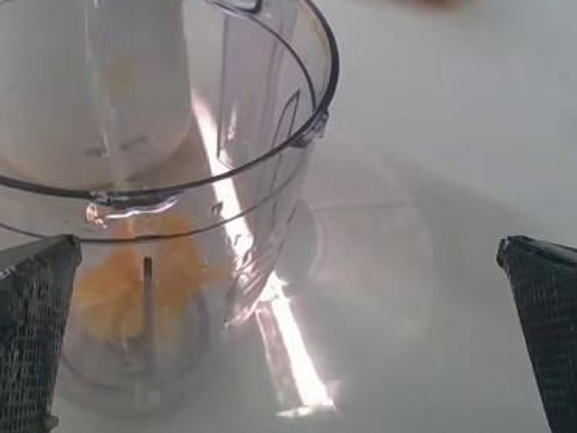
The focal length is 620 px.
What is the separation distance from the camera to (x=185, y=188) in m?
0.138

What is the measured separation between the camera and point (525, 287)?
9.9 centimetres

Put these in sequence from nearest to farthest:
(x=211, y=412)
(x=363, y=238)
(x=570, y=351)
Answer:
(x=570, y=351)
(x=211, y=412)
(x=363, y=238)

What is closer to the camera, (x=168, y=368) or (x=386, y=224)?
(x=168, y=368)

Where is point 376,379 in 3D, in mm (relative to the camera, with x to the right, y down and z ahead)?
(44, 83, 318)

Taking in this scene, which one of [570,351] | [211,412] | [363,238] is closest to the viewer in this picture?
[570,351]

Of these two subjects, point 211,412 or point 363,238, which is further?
point 363,238

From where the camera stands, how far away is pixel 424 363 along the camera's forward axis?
12.97 inches

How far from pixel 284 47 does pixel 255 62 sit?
0.087ft

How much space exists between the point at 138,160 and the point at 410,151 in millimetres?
192

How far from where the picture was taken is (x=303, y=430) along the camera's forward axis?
29.3 cm

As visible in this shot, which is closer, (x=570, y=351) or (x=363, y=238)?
(x=570, y=351)

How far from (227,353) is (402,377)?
0.091 meters

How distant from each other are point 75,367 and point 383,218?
206 mm

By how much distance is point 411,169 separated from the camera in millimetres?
425

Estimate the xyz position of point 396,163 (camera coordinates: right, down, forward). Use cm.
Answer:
(7.2, -3.6, 42.7)

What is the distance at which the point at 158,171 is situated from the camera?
0.373 metres

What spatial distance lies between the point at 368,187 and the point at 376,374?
5.25 inches

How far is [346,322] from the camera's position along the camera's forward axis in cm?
33.7

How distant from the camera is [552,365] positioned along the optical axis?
3.60 inches

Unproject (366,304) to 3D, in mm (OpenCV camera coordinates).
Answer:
(42, 49, 347)

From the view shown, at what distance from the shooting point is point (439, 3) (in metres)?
0.573

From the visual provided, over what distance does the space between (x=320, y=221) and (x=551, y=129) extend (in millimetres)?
221
